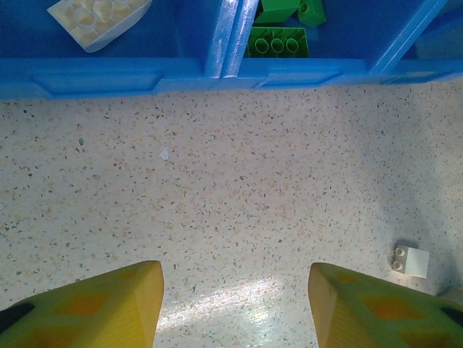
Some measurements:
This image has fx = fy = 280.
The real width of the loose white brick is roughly 0.04 m.
